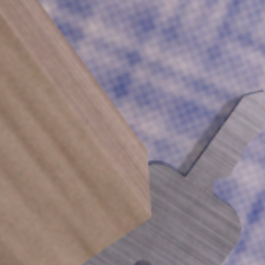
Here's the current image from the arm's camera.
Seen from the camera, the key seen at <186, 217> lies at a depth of 15.0 centimetres.
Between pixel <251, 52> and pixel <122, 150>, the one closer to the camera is pixel <122, 150>.
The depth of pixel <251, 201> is 15.3 centimetres.
